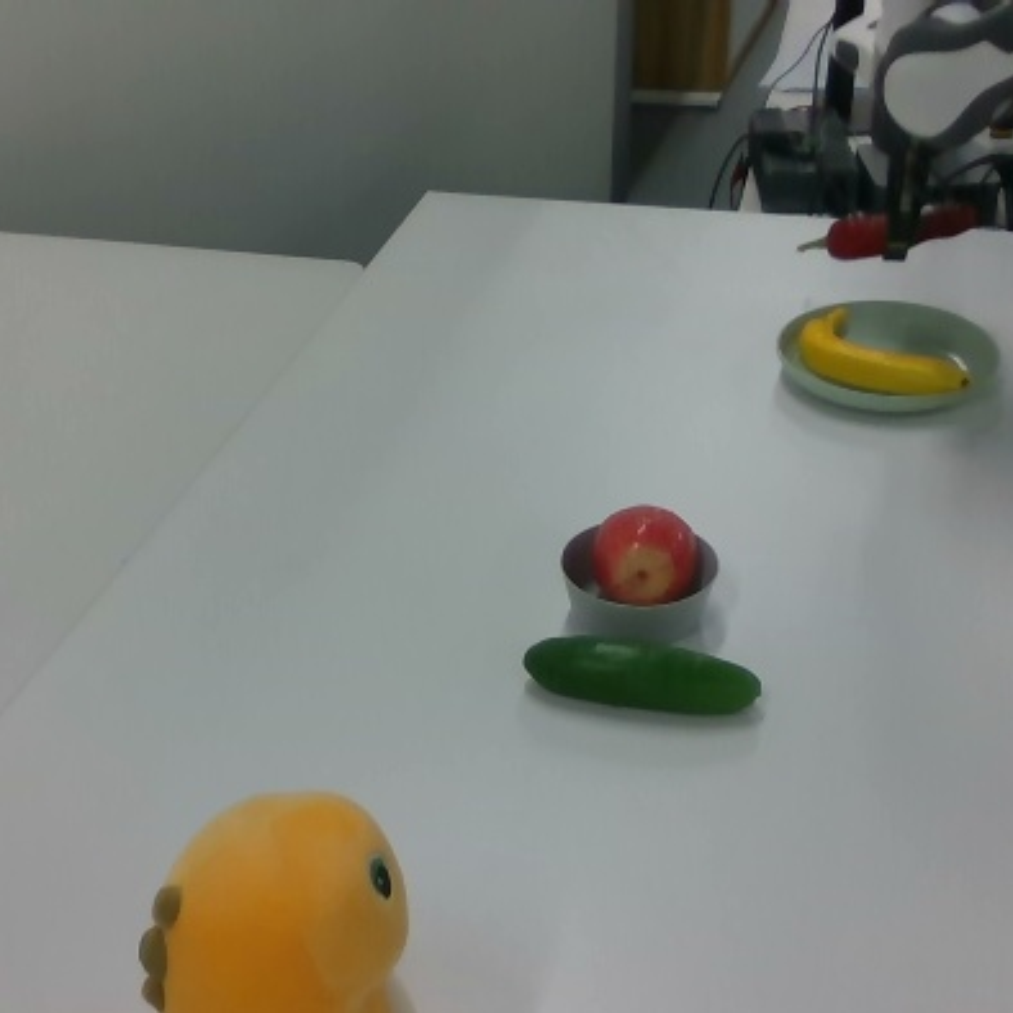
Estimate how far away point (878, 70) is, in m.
1.347
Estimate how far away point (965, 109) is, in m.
1.188
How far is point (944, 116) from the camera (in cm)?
120.1
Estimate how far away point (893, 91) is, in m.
1.221
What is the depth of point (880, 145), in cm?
140.6
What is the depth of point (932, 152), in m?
1.391
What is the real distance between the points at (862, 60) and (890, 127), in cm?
6.3
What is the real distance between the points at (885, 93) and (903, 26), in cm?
10.1
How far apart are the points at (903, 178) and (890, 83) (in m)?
0.211
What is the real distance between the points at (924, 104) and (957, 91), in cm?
2.9
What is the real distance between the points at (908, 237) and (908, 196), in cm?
5.1
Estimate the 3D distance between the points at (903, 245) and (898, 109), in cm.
27.9
